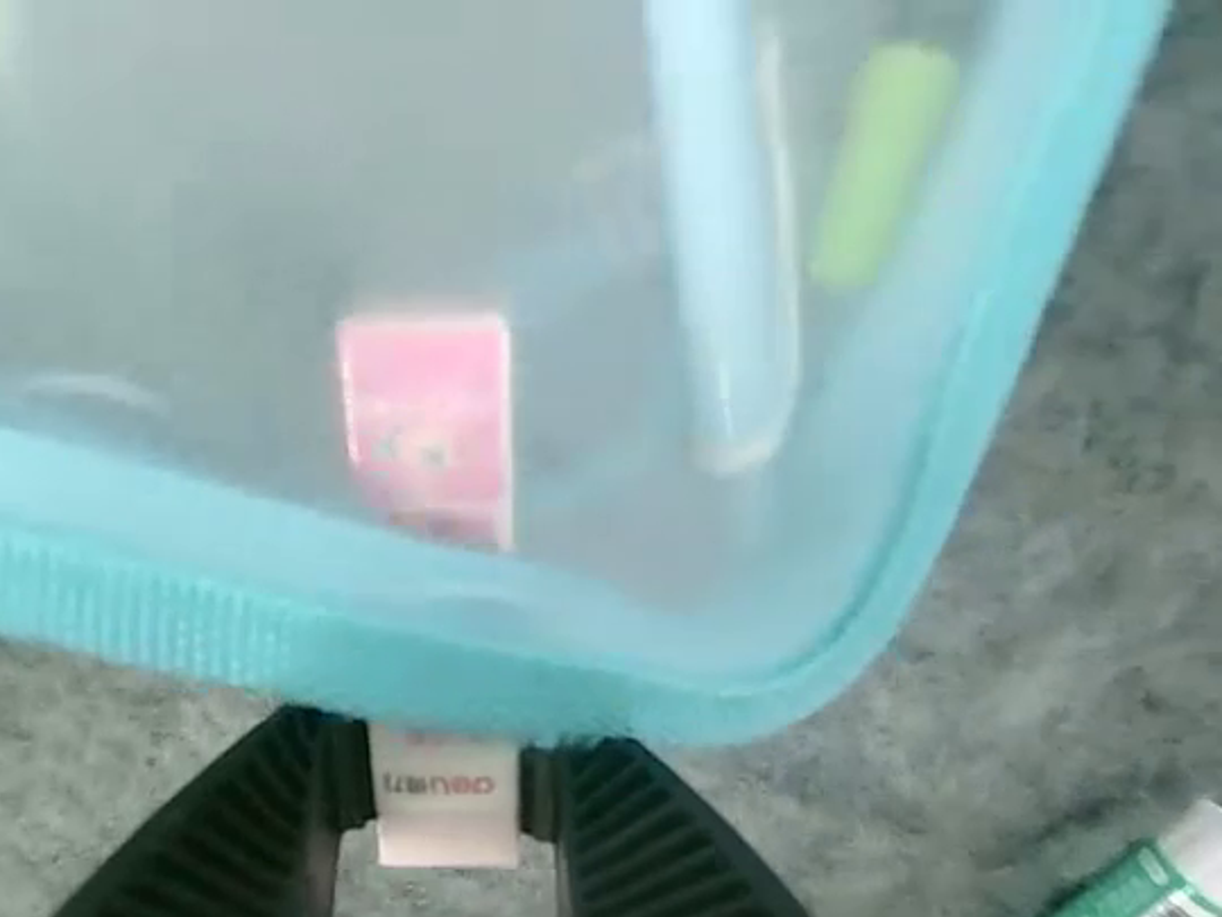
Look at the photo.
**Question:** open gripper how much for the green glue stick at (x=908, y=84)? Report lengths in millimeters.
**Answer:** 13

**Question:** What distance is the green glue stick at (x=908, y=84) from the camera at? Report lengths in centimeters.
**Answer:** 16

